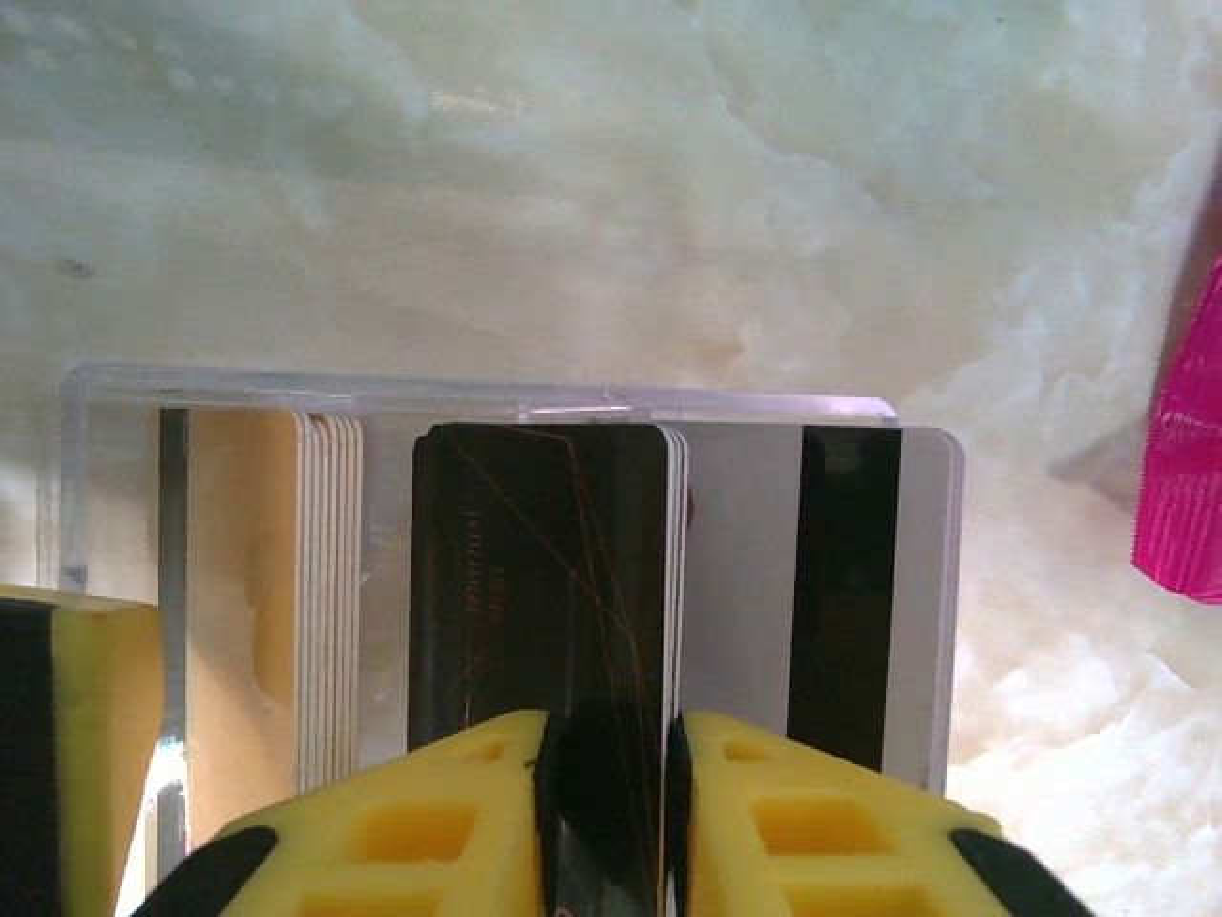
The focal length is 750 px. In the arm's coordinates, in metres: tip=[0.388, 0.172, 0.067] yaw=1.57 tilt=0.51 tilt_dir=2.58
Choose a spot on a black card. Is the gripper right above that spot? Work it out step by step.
Black card: pixel (545, 574)
Going straight down, the gripper lands at: (616, 750)
Gap right in the image ≈ -0.007 m
Gap up in the image ≈ 0.021 m
Image right, in the arm's axes = (cos(yaw), sin(yaw)) = (cos(1.57), sin(1.57)) = (0.001, 1.000)
Image up, in the arm's axes = (-sin(yaw), cos(yaw)) = (-1.000, 0.001)
Move = gap right × image right + gap up × image up = -0.007 × (0.001, 1.000) + 0.021 × (-1.000, 0.001) = (-0.021, -0.007) m
Goal = tip + move = (0.388, 0.172) + (-0.021, -0.007) = (0.367, 0.165) m
Distance to move = √((-0.021)² + (-0.007)²) = 0.022 m
Lined up (within 0.02 m)? 0.022 ≥ 0.02, so no
